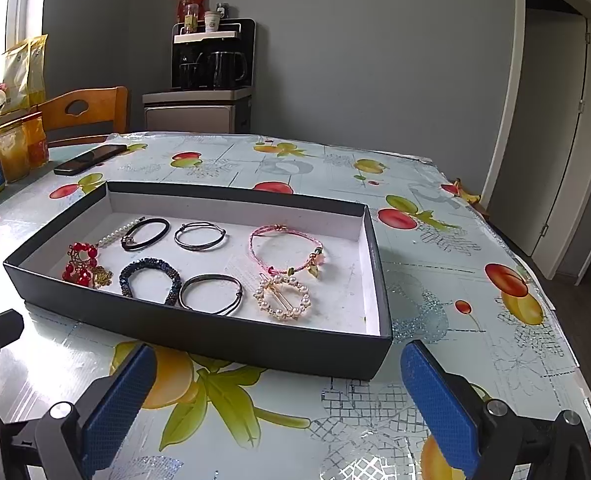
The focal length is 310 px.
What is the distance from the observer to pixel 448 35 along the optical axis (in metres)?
1.086

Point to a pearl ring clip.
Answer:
[283, 299]

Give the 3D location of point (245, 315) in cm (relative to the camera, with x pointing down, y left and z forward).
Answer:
(5.3, 3.5, 20.7)

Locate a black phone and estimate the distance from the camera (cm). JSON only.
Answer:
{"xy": [90, 159], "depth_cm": 48.6}

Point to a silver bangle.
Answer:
(200,236)

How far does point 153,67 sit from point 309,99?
0.818 metres

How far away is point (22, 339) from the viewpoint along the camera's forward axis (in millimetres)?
153

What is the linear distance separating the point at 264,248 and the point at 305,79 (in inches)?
50.23

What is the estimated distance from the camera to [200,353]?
0.573 feet

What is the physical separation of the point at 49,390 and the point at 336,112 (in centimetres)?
146.6

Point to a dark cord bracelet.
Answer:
(211,294)

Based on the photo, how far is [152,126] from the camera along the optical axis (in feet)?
3.612

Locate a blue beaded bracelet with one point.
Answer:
(151, 277)

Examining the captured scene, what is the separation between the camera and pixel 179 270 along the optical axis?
0.241 metres

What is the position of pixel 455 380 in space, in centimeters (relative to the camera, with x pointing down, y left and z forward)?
(4.1, -4.9, 7.6)

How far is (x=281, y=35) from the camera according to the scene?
1.190 m

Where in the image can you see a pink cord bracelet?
[287,247]

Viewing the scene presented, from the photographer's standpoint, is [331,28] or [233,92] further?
[331,28]

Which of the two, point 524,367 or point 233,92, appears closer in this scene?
point 524,367

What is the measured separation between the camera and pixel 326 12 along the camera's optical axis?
3.649 feet

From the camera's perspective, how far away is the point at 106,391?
63 mm

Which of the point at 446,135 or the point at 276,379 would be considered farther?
the point at 446,135

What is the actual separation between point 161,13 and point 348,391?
67.38 inches
